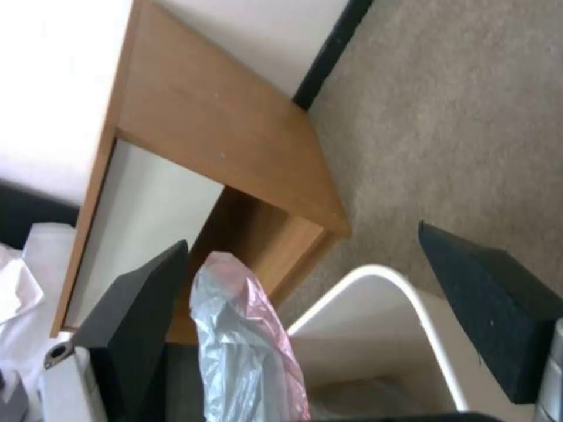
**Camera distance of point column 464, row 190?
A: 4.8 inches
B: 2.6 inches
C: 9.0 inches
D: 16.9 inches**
D: 16.9 inches

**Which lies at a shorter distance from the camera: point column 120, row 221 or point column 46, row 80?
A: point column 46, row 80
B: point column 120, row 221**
B: point column 120, row 221

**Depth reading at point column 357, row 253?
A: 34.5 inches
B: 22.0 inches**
B: 22.0 inches

